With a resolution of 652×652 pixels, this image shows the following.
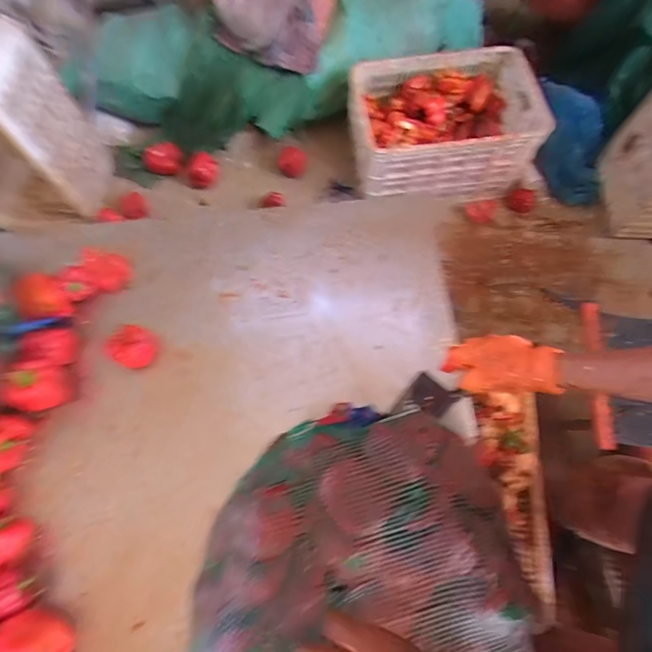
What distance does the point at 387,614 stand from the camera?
517 millimetres

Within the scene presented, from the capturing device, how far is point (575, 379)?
1.536ft

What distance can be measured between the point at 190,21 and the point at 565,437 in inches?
60.44

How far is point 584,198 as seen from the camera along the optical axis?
55.45 inches

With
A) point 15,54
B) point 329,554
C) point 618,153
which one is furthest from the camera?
point 618,153

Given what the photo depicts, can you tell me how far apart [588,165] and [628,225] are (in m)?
0.255

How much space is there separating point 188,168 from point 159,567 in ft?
4.013

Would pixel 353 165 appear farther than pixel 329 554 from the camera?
Yes

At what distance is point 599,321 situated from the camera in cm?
91.7

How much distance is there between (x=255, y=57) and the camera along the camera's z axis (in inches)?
49.24

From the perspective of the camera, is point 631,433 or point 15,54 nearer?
point 631,433

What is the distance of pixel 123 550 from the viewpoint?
70.5 centimetres

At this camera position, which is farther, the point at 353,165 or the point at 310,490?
the point at 353,165

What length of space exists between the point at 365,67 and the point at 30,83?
3.114 ft

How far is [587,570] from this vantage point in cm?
99.8

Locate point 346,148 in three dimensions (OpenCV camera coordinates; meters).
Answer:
(0.072, -0.632, 1.461)

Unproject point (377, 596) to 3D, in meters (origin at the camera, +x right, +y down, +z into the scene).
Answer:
(0.066, 0.344, 0.521)

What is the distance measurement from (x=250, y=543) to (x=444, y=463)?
0.285 meters

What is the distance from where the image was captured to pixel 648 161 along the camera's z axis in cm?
115.2

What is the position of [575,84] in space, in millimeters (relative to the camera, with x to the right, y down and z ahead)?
(822, -796, 1348)

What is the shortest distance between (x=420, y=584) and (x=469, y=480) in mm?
154

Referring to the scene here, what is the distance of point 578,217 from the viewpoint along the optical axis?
1.363 meters

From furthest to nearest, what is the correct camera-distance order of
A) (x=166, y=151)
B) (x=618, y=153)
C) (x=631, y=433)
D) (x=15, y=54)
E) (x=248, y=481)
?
(x=166, y=151) → (x=618, y=153) → (x=15, y=54) → (x=631, y=433) → (x=248, y=481)
